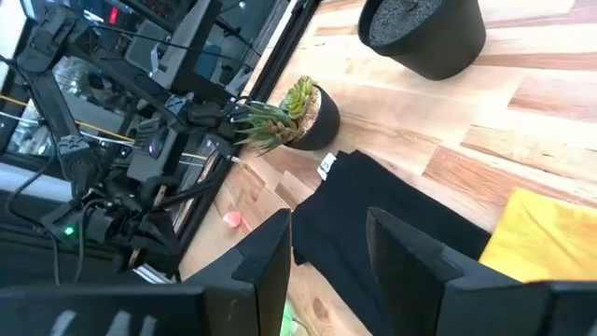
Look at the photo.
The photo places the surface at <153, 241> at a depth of 50 centimetres.
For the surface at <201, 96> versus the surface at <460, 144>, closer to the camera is the surface at <460, 144>.
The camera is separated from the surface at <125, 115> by 328 centimetres.
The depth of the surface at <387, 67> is 44 centimetres.
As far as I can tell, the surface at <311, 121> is 43 centimetres from the camera.
